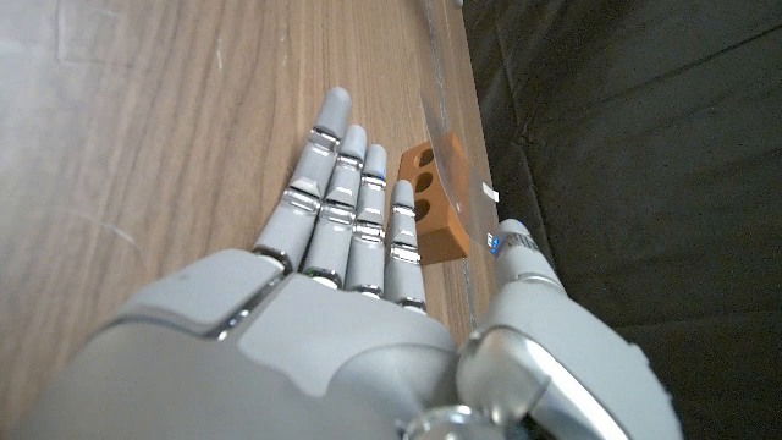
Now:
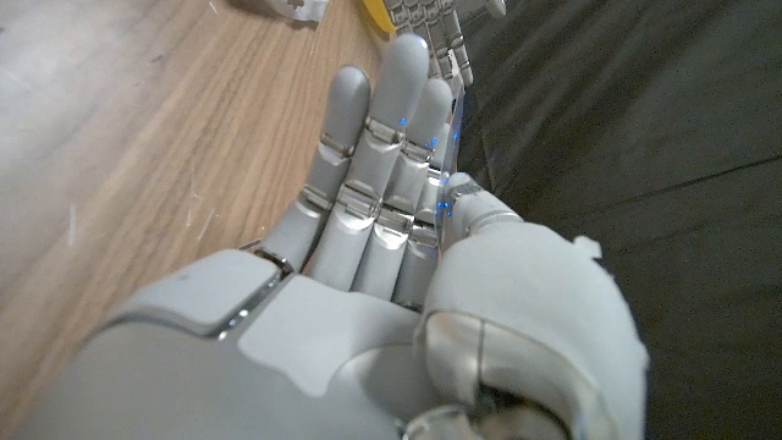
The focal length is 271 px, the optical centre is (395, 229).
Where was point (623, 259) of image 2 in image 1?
[641, 145]
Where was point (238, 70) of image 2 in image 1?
[323, 22]
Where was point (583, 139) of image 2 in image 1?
[608, 21]
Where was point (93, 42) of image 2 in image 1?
[254, 32]
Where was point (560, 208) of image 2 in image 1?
[581, 102]
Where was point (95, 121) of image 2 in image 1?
[278, 101]
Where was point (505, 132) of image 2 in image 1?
[522, 23]
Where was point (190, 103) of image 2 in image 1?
[310, 68]
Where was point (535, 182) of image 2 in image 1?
[556, 77]
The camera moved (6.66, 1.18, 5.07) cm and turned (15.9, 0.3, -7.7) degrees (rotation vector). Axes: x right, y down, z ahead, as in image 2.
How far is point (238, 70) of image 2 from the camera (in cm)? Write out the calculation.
Match in image 1: (323, 22)
Lens distortion: small, but non-square pixels can throw off triangulation
Depth ~ 18.4 cm
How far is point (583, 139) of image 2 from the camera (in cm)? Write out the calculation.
Match in image 1: (608, 21)
Lens distortion: small, but non-square pixels can throw off triangulation
Depth ~ 58.4 cm
